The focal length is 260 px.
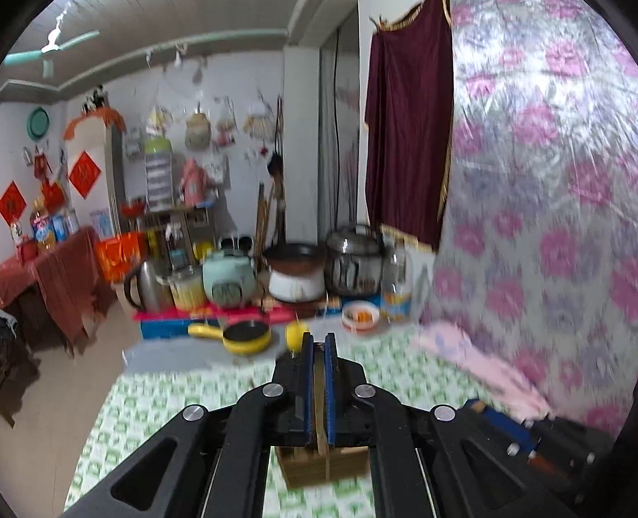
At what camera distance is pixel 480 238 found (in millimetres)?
572

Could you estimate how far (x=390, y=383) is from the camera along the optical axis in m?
0.553

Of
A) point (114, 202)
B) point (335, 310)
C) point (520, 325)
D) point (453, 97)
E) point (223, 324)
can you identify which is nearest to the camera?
point (520, 325)

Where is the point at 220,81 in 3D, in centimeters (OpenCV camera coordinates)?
(-91.2, -167.8, 184.2)

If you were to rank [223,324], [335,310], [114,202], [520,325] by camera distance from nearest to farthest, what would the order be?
[520,325], [223,324], [335,310], [114,202]

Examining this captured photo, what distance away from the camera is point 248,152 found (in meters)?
2.170

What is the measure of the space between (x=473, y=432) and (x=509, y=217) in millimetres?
599

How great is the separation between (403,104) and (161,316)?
4.203 feet

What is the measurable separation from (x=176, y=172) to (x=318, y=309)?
6.238 ft

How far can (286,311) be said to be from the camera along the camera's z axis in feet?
3.136

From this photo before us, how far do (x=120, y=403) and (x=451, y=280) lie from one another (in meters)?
0.995

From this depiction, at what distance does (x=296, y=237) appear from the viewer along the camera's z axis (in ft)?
7.894

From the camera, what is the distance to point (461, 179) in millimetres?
594

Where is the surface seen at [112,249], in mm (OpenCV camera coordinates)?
(-1596, -109, 1501)

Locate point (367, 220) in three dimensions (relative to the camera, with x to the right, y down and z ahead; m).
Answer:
(0.222, -0.174, 1.143)

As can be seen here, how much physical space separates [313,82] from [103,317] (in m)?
2.696

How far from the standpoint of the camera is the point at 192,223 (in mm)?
1971

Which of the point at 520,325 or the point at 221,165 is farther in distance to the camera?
the point at 221,165

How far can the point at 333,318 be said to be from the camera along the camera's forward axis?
882 mm

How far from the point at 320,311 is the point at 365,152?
32.94 inches

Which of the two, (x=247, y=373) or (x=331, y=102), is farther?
(x=331, y=102)

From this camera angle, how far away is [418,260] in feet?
2.991

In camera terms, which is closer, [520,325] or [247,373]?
[520,325]
